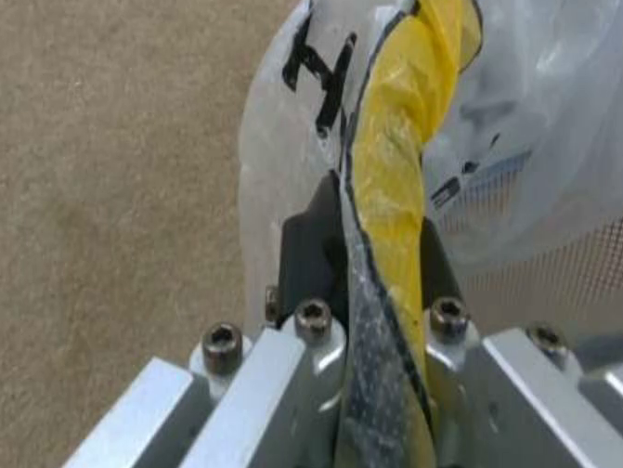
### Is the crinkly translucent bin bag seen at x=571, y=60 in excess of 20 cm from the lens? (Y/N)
N

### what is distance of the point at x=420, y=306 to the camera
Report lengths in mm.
Roughly 97 mm from the viewpoint.

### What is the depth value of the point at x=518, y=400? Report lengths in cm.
7.7 cm from the camera.

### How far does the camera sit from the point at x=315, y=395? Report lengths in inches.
Estimated at 3.6 in.

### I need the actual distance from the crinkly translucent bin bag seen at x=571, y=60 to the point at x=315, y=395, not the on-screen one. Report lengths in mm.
Close to 124 mm.

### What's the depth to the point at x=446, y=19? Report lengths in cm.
9.8 cm.

